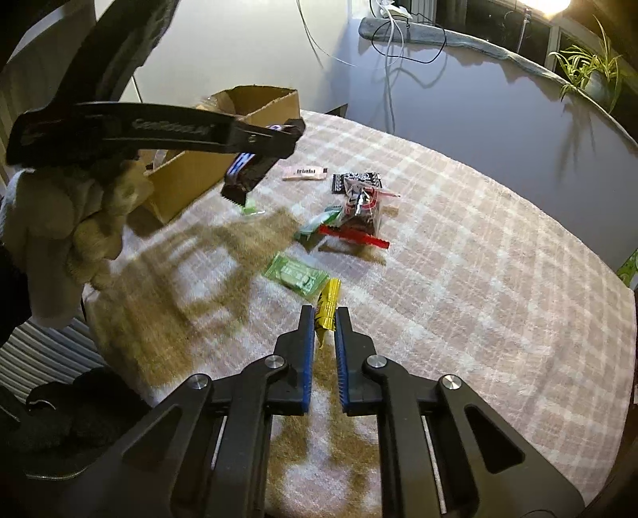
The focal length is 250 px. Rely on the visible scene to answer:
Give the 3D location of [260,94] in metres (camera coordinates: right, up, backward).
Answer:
(-0.099, 0.261, -0.338)

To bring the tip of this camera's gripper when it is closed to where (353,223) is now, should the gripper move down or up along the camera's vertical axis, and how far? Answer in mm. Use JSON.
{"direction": "up", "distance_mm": 59}

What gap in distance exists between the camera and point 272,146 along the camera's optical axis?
143 millimetres

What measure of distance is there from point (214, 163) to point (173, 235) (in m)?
0.092

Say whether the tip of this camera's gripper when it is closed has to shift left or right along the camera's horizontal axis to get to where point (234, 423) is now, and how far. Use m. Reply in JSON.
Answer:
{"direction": "left", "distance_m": 0.023}

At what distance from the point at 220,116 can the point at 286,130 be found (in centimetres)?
7.8

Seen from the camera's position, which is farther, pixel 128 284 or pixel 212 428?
pixel 128 284

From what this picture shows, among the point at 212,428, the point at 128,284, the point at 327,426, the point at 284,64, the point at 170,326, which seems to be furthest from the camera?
the point at 284,64

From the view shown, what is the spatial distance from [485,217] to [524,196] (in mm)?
531

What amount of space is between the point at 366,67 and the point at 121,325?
831mm

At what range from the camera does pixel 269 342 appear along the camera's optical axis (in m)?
0.154

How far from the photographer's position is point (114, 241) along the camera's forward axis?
0.107m

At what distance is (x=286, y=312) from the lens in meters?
0.167

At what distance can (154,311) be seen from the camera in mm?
164

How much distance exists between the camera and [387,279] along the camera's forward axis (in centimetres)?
18.3

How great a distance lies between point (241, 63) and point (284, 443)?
584 mm

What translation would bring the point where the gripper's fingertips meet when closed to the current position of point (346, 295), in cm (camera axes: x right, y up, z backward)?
(1.7, 0.5, -4.5)

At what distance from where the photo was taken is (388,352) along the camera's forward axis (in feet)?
0.480

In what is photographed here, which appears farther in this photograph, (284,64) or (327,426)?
(284,64)

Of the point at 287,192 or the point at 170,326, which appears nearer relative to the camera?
the point at 170,326

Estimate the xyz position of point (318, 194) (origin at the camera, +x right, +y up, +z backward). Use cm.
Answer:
(-0.2, 5.8, -24.3)

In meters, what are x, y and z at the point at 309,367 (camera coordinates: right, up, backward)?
(-0.004, -0.039, -0.076)

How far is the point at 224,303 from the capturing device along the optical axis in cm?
17.1

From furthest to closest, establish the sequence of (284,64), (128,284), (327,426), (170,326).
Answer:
(284,64), (128,284), (170,326), (327,426)

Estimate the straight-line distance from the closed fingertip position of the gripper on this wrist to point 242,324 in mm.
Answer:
66

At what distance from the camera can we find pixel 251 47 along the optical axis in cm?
36.4

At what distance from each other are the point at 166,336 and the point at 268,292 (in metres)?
0.090
